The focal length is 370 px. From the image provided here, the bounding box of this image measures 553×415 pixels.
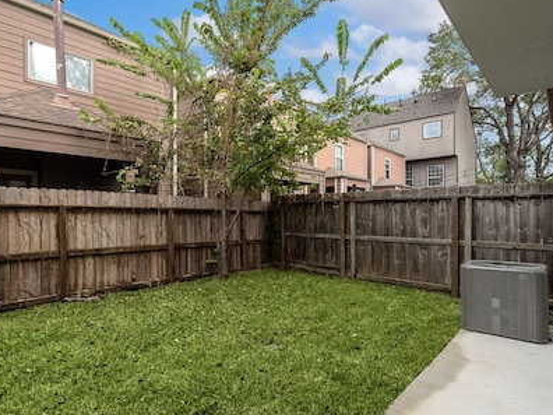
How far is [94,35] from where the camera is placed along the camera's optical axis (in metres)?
8.52

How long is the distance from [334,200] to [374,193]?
2.76 ft

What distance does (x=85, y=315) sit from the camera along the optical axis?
441cm

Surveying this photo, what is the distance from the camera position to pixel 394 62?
653 cm

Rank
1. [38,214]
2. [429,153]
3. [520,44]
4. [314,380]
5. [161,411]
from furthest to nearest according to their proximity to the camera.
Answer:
[429,153] → [38,214] → [520,44] → [314,380] → [161,411]

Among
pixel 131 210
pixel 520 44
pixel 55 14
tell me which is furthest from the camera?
pixel 55 14

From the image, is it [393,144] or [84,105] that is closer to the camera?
[84,105]

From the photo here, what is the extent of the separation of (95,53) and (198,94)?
3.79 m

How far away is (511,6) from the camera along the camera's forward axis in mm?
3225

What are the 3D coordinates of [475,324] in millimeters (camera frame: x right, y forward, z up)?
(2187, 4513, -1325)

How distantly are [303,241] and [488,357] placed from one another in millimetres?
4766

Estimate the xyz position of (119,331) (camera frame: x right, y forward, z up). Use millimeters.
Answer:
(-1725, 3834, -1356)

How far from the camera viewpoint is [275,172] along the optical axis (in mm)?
7816

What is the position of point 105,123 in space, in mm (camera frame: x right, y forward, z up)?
(-3727, 7620, 1808)

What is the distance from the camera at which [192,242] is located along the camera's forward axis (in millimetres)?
6978

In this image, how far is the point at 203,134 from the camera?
7513 millimetres

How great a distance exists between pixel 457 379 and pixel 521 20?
305 cm

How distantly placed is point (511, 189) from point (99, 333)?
19.3ft

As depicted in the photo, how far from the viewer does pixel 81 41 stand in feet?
27.2

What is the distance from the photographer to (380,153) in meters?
21.1

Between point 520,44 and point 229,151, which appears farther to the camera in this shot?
point 229,151

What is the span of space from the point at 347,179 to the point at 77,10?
40.6 ft
